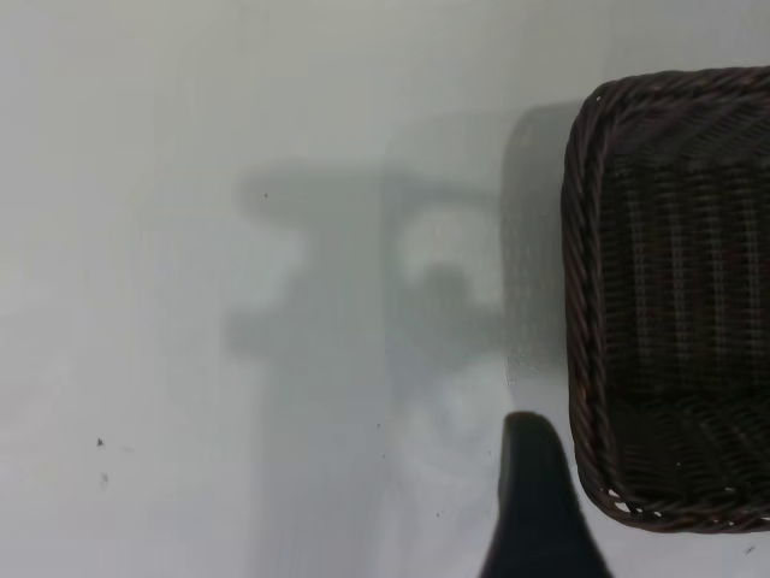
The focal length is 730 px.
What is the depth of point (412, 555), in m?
0.424
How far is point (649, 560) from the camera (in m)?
0.431
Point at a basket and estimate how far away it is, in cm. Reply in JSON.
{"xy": [674, 301], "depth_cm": 41.0}
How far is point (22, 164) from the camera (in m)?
0.405
